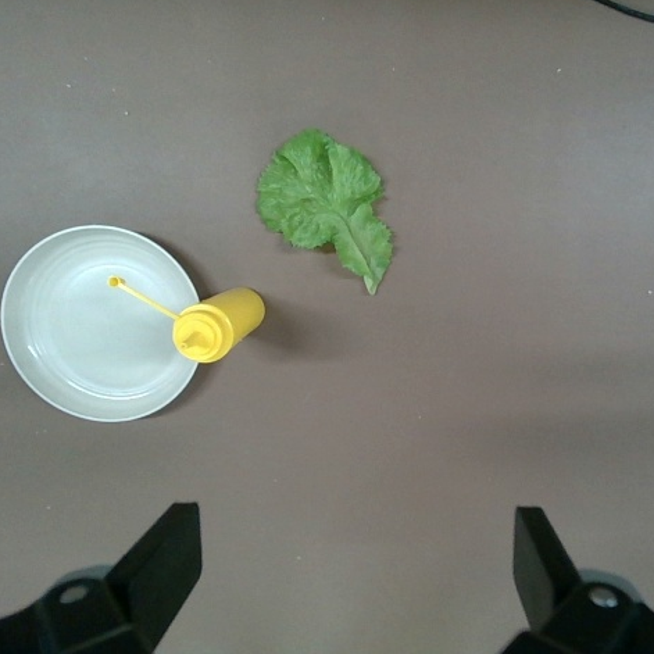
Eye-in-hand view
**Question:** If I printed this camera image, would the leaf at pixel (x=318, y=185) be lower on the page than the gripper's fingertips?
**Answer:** no

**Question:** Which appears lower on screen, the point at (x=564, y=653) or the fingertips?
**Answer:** the point at (x=564, y=653)

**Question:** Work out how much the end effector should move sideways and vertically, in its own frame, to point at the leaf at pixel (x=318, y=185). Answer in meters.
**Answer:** left by 0.064, then up by 0.152

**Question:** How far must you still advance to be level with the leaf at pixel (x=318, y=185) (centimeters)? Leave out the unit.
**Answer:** 39.1

